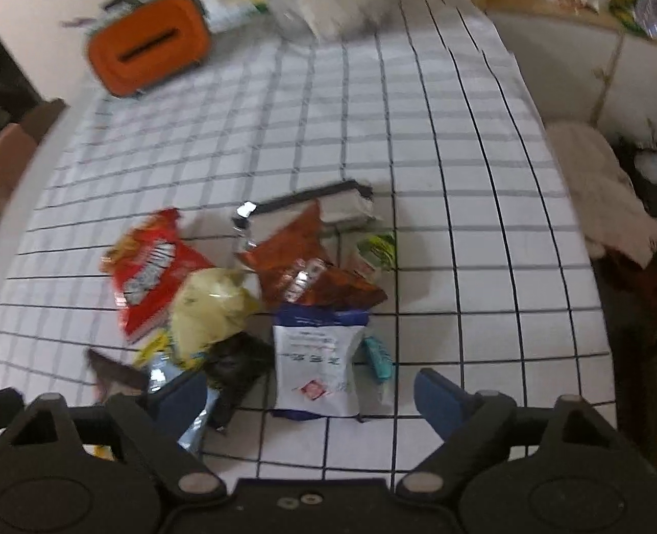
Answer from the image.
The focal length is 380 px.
Depth to the spot at pixel 552,200, please. Use mm. Number only.
Answer:
308
Depth to the spot at pixel 544,43, please. Use mm. Number only.
Answer:
514
Depth to the spot at pixel 47,49, please. Use mm. Number only.
Answer:
772
Depth to the spot at pixel 66,85, please. Use mm. Number only.
Answer:
906
Depth to the spot at pixel 79,188, please. Use mm. Number only.
Answer:
438
Depth to the spot at pixel 278,394, please. Use mm. Number only.
Answer:
247
